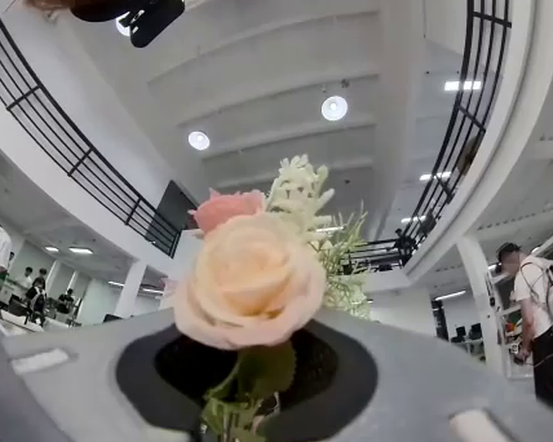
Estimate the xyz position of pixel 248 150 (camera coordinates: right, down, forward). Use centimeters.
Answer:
(-86.3, -226.8, 598.7)

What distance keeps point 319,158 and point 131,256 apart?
19.645ft

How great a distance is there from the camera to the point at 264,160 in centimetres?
628.7

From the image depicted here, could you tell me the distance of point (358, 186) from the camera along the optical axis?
694.3cm

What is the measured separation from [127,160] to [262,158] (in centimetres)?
405.0

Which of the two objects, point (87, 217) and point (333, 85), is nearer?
point (87, 217)

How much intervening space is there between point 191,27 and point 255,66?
1743mm

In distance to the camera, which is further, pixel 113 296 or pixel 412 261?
pixel 113 296

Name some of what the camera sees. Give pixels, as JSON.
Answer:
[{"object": "peach rose", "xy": [250, 278]}]

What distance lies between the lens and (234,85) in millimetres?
4234

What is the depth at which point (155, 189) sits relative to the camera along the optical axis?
180.86 inches

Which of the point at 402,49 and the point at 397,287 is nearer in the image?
the point at 402,49

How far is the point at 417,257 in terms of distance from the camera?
152.04 inches

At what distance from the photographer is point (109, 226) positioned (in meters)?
2.98

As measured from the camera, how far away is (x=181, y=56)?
3.34m

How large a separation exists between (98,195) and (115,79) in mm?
3007

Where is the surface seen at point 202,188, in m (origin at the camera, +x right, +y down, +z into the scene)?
(-2.635, -1.163, 6.555)

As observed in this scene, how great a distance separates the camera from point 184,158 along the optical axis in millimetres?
5618
